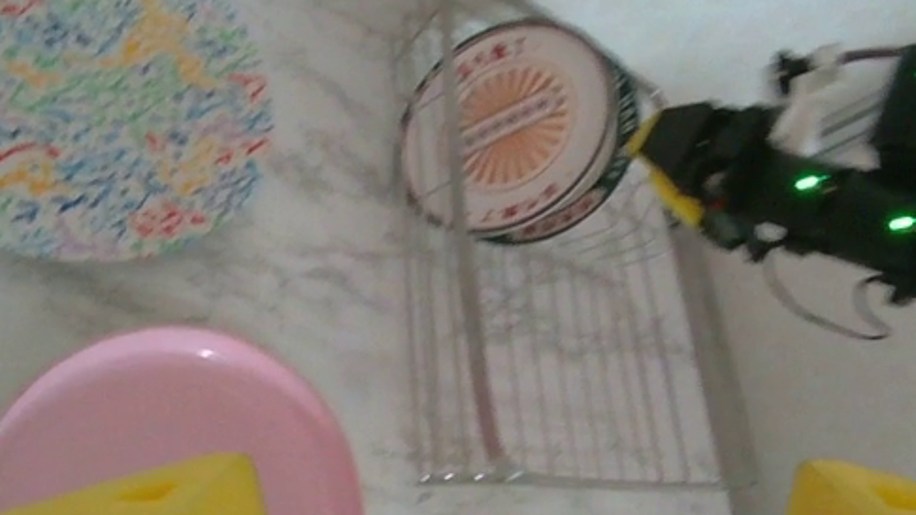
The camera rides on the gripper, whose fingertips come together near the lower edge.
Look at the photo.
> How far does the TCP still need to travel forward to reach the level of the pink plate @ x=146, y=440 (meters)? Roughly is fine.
0.20 m from the fingertips.
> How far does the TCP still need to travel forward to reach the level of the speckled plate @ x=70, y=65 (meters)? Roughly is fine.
0.34 m from the fingertips.
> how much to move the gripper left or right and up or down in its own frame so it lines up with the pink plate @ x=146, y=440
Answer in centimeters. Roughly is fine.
To line the gripper up with the pink plate @ x=146, y=440 in its own frame, it should move 19 cm to the left and 18 cm down.
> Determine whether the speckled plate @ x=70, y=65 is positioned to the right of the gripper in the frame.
no
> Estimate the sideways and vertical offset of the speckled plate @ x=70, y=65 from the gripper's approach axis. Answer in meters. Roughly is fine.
Move 0.26 m to the left and 0.03 m down.
